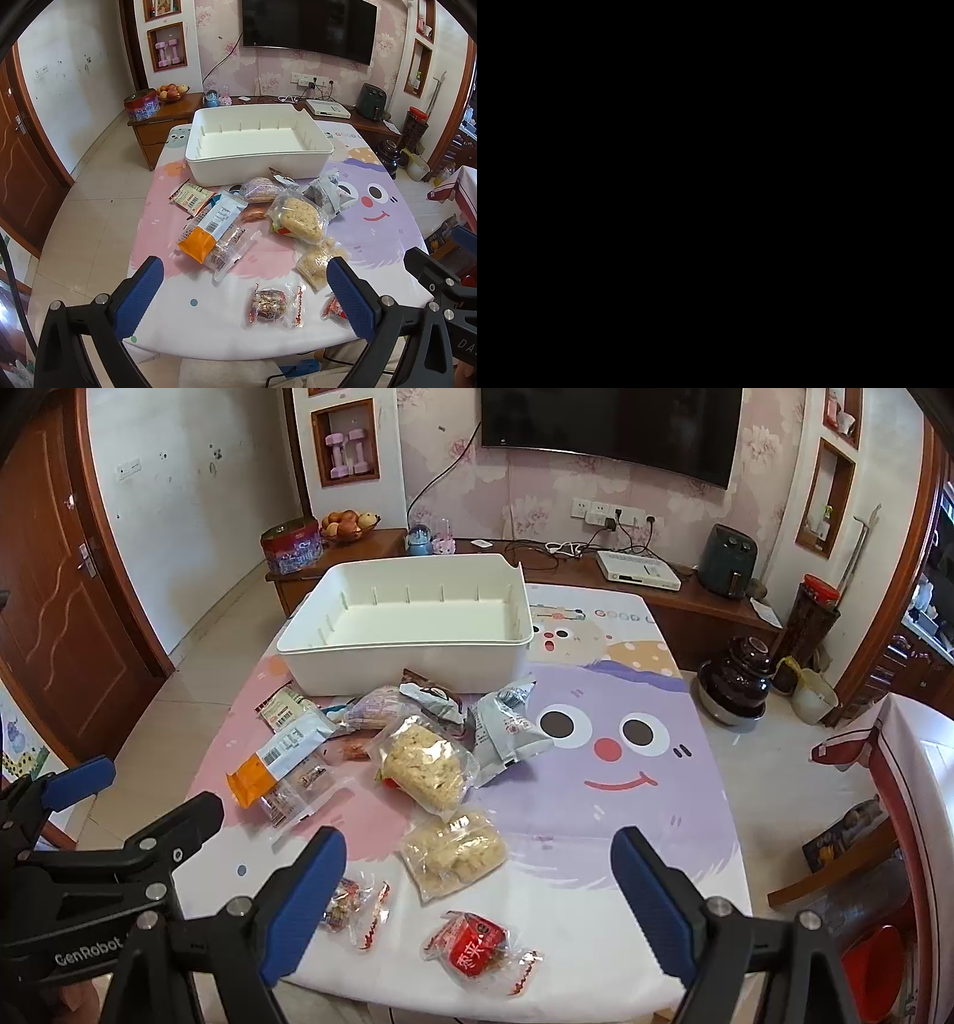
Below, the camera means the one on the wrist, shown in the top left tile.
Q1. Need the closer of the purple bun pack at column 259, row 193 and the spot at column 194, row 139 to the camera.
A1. purple bun pack at column 259, row 193

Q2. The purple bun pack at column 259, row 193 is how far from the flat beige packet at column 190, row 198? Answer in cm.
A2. 14.4

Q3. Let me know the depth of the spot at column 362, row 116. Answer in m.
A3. 1.333

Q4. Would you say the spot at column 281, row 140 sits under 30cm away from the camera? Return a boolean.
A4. False

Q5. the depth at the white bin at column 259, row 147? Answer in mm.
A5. 518

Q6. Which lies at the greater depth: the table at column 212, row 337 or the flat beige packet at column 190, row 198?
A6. flat beige packet

